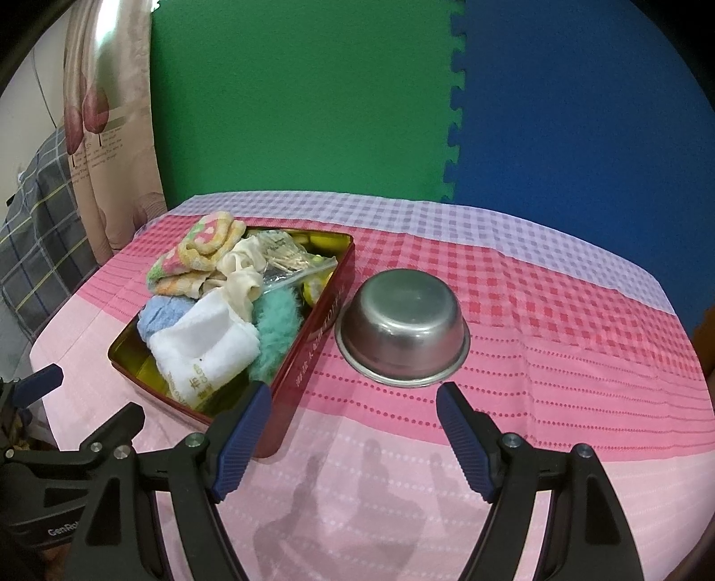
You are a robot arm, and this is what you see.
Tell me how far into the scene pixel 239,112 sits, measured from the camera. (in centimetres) ~47.1 cm.
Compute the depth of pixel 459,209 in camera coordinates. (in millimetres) ~466 mm.
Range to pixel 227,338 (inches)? ~7.1 in.
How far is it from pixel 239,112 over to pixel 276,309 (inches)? ~21.9 in.
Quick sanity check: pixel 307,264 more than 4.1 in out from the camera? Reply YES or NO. YES.
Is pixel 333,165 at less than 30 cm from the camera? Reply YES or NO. NO.
